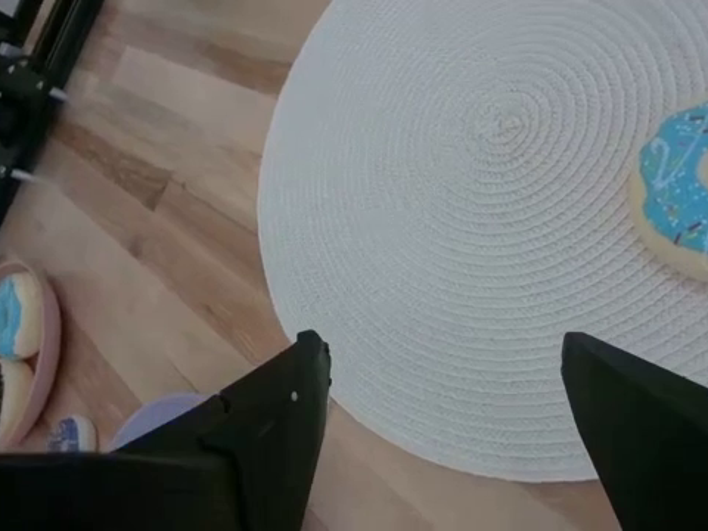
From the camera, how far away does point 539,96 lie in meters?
0.249

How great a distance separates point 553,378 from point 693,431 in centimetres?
16.4

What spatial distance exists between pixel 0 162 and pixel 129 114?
21.5cm

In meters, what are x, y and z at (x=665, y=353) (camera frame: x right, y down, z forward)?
(0.132, 0.037, 0.190)

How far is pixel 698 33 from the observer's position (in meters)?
0.208

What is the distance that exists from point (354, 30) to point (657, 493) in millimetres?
343

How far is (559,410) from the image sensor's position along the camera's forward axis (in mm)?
211

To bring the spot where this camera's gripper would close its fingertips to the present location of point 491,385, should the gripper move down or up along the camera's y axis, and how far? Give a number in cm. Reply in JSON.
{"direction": "down", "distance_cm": 4.1}

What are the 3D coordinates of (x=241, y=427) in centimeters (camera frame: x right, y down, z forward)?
(-1.5, 2.2, 6.7)

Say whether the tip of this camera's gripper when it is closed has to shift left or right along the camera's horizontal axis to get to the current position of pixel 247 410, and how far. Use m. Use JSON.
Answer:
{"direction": "left", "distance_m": 0.037}

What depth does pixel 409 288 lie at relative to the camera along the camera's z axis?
0.893 ft

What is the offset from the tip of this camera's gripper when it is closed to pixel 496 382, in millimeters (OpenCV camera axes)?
(49, 39, 124)

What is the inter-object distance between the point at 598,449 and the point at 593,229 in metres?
0.156

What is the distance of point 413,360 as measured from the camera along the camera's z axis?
0.857ft

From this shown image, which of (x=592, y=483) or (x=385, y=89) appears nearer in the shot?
(x=592, y=483)

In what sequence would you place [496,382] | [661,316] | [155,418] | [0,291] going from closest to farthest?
[661,316] < [496,382] < [155,418] < [0,291]

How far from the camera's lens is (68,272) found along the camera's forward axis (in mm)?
515

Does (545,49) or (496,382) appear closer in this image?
(496,382)

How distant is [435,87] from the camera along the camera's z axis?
0.290 metres

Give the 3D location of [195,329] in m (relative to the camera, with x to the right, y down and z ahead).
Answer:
(-0.119, 0.049, 0.378)

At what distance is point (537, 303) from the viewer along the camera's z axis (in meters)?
0.227

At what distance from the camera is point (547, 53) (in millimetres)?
251

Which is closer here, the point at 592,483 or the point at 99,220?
the point at 592,483

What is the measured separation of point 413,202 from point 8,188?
570 mm

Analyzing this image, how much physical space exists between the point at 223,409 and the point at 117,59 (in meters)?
0.596

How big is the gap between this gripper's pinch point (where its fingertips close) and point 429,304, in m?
0.156

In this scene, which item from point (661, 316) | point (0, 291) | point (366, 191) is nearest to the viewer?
point (661, 316)
